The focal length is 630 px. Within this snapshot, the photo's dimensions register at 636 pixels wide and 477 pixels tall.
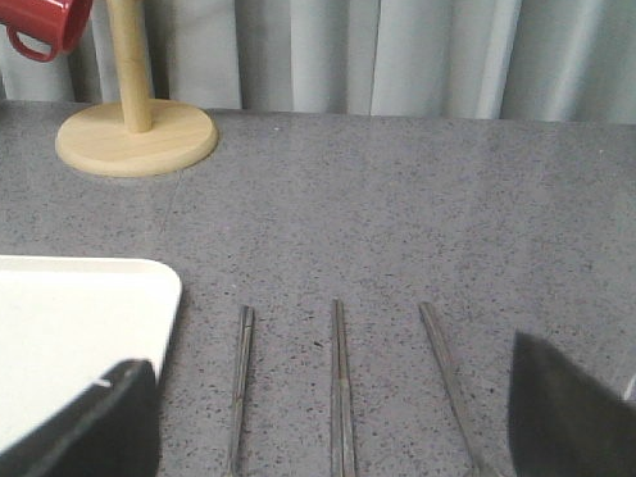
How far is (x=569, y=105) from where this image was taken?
69.6cm

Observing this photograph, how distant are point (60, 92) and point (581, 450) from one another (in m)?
0.704

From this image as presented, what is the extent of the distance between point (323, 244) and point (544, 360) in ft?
1.285

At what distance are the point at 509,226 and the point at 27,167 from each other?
1.388ft

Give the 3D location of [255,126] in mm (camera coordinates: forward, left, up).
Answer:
(661, 65, 118)

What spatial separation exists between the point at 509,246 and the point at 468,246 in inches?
1.31

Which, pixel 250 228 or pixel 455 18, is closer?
pixel 250 228

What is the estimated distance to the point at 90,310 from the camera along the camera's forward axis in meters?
0.419

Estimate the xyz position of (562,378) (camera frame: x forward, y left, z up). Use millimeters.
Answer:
(98, -38, -22)

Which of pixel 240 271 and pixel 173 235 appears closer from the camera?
pixel 240 271

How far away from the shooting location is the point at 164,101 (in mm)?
664

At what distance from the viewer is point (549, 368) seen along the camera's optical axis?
101 mm

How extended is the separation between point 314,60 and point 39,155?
0.941ft

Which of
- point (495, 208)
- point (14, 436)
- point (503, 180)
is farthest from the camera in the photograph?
point (503, 180)

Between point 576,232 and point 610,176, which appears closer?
point 576,232

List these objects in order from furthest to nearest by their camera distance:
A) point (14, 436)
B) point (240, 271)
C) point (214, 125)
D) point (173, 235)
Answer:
point (214, 125), point (173, 235), point (240, 271), point (14, 436)

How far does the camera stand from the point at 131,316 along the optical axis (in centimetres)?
41.6

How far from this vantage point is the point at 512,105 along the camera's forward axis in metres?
0.708

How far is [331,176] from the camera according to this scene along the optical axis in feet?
1.911

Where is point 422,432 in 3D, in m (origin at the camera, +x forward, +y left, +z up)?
(0.354, -0.058, -0.108)

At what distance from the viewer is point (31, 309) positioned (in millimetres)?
417

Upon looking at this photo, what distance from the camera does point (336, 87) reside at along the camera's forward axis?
0.689 meters

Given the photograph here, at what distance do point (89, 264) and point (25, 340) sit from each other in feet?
0.226
